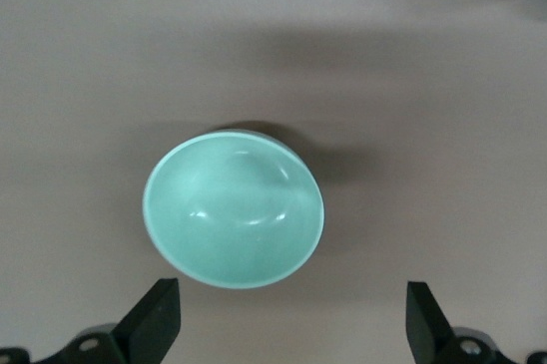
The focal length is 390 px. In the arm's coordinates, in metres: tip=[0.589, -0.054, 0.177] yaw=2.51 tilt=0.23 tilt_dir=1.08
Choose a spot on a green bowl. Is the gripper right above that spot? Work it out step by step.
Green bowl: at (234, 206)
Spot straight below the gripper: (299, 167)
Offset right in the picture ≈ -0.059 m
Offset up in the picture ≈ -0.048 m
Picture right, in the arm's axes = (cos(yaw), sin(yaw)) = (cos(2.51), sin(2.51)) = (-0.807, 0.590)
Picture up, in the arm's axes = (-sin(yaw), cos(yaw)) = (-0.590, -0.807)
Move = offset right · picture right + offset up · picture up = -0.059 · (-0.807, 0.590) + (-0.048) · (-0.590, -0.807) = (0.076, 0.004) m
Goal = tip + move = (0.589, -0.054) + (0.076, 0.004) = (0.665, -0.050) m
Distance to move = √(0.076² + 0.004²) = 0.076 m
Lined up (within 0.02 m)? 0.076 ≥ 0.02, so no
